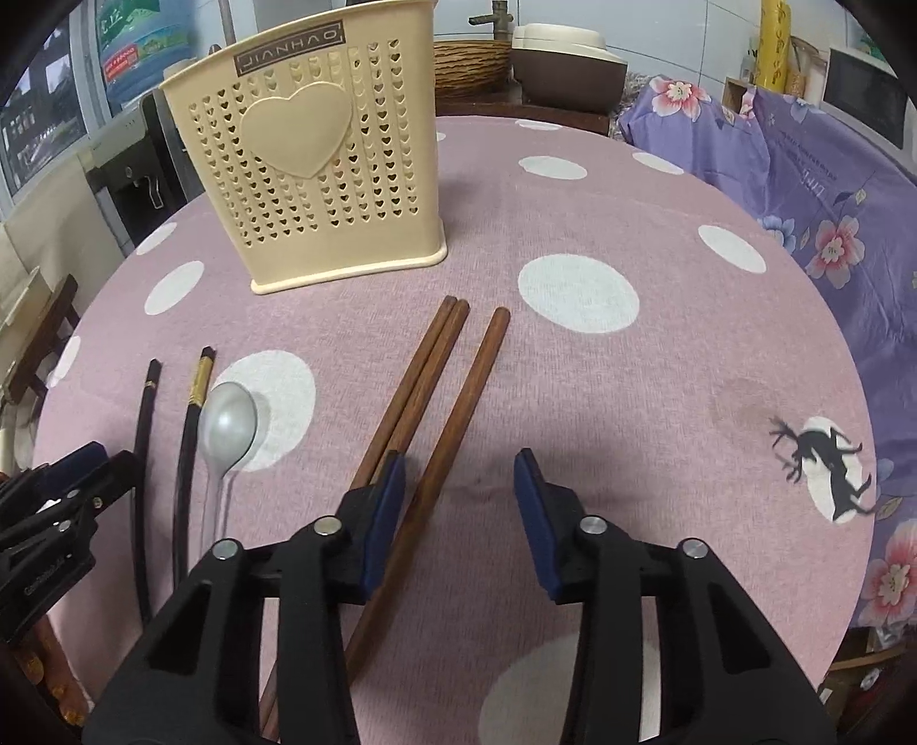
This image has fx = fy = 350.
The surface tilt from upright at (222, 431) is 64°.
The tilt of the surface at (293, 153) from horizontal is 87°.
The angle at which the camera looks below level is 53°.
